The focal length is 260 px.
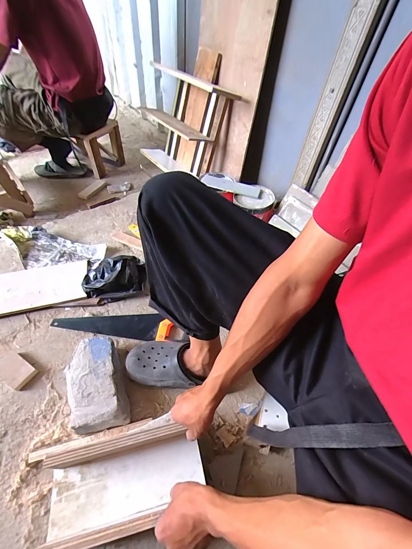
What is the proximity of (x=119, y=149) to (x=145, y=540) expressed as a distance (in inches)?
61.55

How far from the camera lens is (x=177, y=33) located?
1.740 m

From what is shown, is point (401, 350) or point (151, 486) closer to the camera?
point (401, 350)

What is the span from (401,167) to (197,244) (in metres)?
0.255

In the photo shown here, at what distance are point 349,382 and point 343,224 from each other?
183 millimetres

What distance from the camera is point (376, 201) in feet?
0.801

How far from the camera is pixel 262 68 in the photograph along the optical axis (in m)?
0.909

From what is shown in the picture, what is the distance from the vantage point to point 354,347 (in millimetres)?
281

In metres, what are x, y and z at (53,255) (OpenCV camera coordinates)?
(-0.551, -0.068, 0.937)

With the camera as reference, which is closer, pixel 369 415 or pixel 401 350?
pixel 401 350

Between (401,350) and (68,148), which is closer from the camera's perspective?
(401,350)

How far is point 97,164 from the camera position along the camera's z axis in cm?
130.4

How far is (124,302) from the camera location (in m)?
0.832

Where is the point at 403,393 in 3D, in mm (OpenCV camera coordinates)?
(186, 112, 245)

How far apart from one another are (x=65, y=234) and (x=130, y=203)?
0.997 ft

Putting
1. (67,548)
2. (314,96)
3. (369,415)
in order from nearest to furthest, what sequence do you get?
(369,415), (67,548), (314,96)

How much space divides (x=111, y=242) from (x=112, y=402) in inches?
23.95

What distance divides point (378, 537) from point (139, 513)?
1.378ft

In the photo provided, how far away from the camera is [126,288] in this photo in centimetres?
81.7

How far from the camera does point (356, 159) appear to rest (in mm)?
254

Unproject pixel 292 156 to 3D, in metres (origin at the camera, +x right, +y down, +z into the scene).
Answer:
(0.358, -0.490, 1.074)

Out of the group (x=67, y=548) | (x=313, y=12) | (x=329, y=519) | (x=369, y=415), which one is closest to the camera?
(x=329, y=519)

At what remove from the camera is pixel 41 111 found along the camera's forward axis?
1007 mm
